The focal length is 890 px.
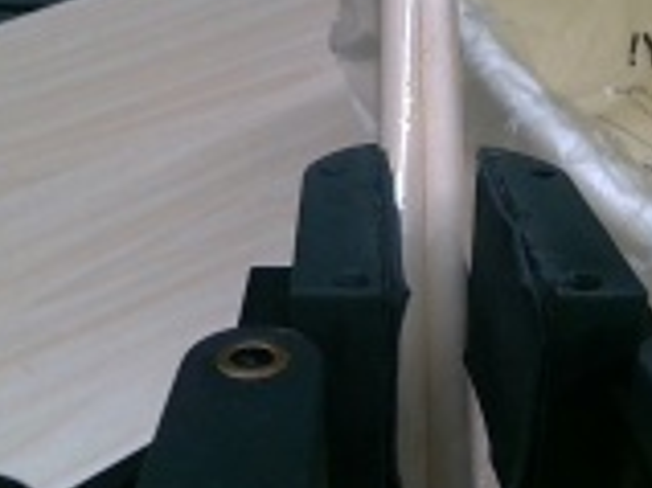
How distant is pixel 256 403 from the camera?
0.224 ft

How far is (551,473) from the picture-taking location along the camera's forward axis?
0.081 metres

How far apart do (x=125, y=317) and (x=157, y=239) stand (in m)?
0.035

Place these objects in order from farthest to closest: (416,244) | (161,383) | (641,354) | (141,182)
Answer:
(141,182), (161,383), (416,244), (641,354)

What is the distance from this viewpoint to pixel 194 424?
0.067 m

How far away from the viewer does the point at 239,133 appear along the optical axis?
37.4 centimetres

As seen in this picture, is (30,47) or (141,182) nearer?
(141,182)

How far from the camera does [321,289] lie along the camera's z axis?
79 mm

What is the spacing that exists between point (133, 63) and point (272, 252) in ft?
0.439

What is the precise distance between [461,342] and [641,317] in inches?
0.98

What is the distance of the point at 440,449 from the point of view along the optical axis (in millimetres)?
93

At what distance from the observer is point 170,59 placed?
0.409m

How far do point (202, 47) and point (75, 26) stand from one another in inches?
2.73

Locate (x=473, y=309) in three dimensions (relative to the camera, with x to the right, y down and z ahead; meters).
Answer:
(0.016, 0.007, 0.097)

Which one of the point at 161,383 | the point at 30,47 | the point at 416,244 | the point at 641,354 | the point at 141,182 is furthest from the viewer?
the point at 30,47

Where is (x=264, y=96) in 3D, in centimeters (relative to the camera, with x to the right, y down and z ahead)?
(-2.7, -6.5, 38.7)

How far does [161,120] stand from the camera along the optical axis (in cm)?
38.4

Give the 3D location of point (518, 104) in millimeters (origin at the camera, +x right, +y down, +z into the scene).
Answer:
(35, -26, 160)

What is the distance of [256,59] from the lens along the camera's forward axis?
15.81 inches

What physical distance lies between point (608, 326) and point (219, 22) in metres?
0.371

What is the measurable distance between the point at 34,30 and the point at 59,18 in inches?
0.53

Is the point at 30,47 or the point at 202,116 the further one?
the point at 30,47

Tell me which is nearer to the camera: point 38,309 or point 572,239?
point 572,239
